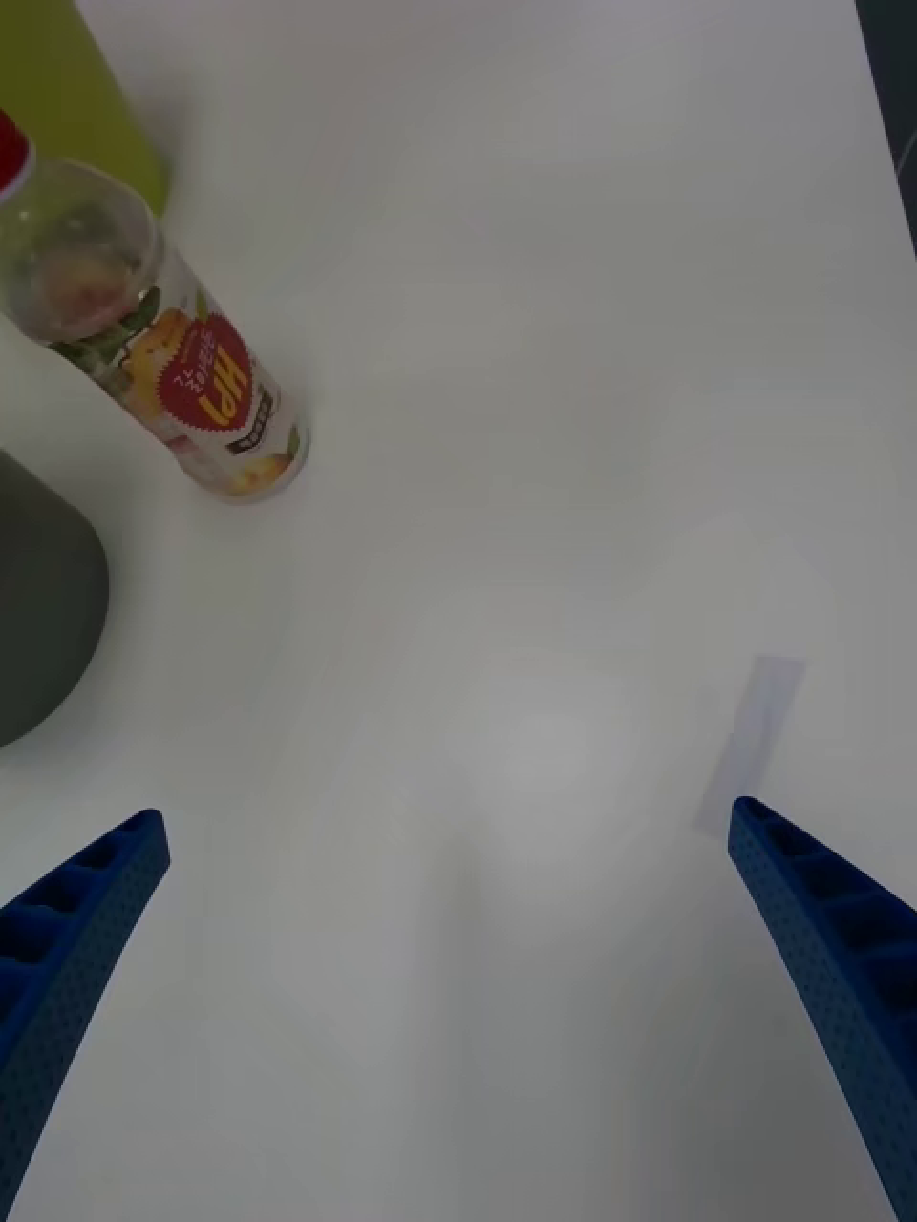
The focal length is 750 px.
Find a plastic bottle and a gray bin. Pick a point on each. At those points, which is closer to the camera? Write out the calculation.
Plastic bottle: at (165, 344), depth: about 29.3 cm
Gray bin: at (42, 613), depth: about 35.2 cm
Compare the depths: 29.3 < 35.2
Closer to the camera: plastic bottle
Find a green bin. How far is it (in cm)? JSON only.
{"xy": [86, 107], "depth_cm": 41.1}
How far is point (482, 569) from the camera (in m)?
0.362
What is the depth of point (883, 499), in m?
0.332
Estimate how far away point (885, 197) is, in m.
0.374
